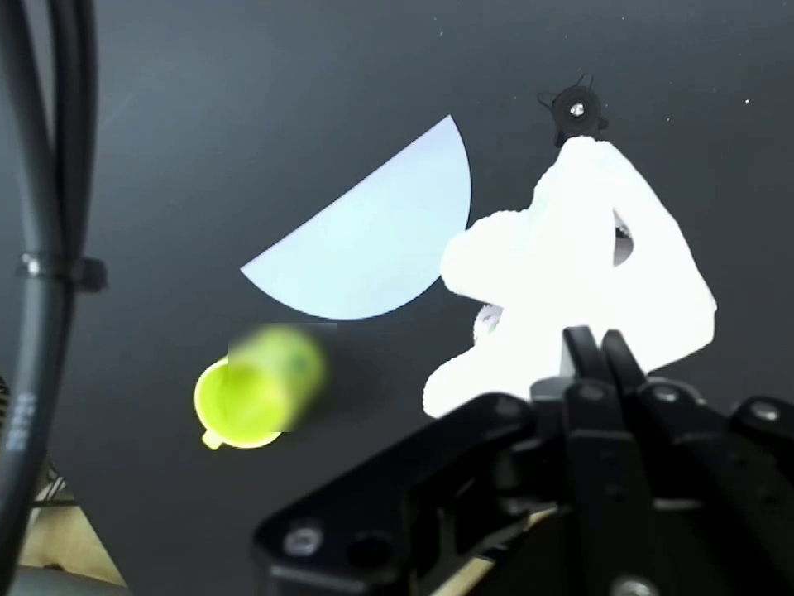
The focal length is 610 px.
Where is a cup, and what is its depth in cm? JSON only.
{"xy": [256, 390], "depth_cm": 58.3}
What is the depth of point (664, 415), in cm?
12.0
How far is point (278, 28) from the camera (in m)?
0.550
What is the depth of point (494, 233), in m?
0.221
